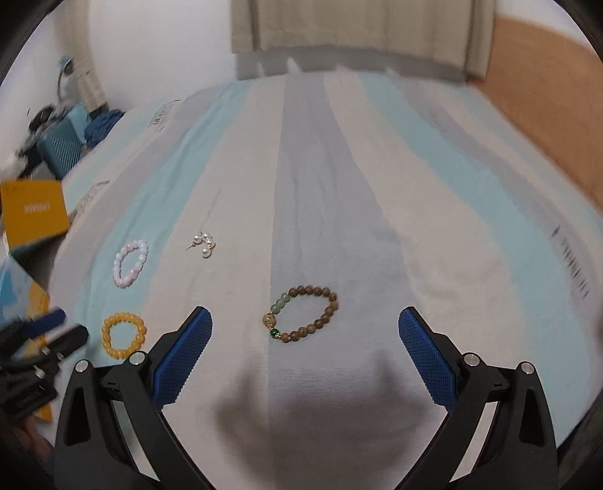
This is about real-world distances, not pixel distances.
**distance the spot at (407, 421) and the spot at (259, 270)**
approximately 20.2 centimetres

**please estimate depth for the spot at (259, 270)**
approximately 23.6 centimetres

**Guess how far the spot at (312, 274) is from the lens.**
approximately 23.1 centimetres

**Give me the range from the camera to the spot at (363, 299).**
approximately 21.2 centimetres

**How far off is the spot at (462, 105) from whoever took this picture?**
approximately 65.3 centimetres

